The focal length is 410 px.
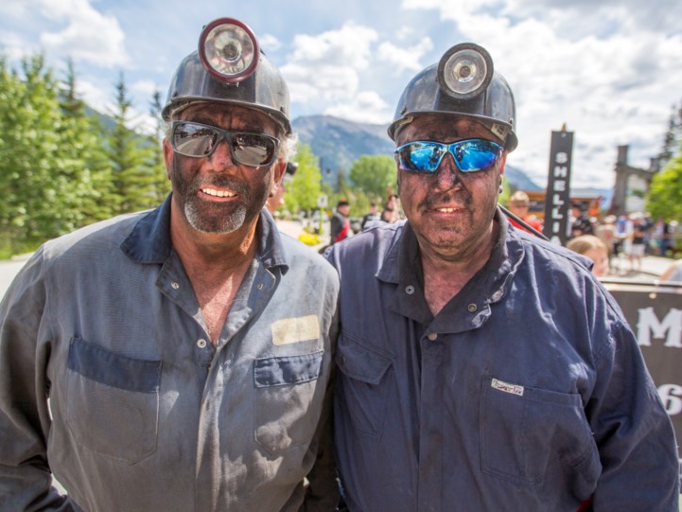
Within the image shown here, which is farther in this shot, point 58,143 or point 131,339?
point 58,143

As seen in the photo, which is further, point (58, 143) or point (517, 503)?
point (58, 143)

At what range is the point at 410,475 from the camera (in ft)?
5.31

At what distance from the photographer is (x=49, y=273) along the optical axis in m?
1.55

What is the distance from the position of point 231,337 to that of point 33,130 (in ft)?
67.9

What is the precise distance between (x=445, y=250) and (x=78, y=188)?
70.4 ft

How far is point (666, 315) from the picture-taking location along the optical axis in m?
3.25

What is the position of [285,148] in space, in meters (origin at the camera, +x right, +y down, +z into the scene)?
(-0.28, -0.54, 2.04)

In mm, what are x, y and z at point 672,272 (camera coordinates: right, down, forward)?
(3322, 153, 4219)

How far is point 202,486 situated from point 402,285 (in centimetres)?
106

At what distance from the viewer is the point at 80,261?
157 cm

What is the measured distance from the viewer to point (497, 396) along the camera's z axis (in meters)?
1.56

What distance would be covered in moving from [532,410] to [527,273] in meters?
0.52

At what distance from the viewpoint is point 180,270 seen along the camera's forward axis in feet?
5.33

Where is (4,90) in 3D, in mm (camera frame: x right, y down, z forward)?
(-14074, -6931, 16599)

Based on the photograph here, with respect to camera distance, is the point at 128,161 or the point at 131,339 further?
the point at 128,161

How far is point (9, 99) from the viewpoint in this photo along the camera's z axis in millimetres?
16485

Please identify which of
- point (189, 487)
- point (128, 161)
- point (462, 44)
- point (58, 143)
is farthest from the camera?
point (128, 161)

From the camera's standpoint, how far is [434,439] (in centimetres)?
159

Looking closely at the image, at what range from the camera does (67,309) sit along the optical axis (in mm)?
1517

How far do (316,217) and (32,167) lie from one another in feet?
140

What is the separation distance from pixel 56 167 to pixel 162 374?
2030 cm

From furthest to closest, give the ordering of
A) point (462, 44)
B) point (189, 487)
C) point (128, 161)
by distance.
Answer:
point (128, 161), point (462, 44), point (189, 487)
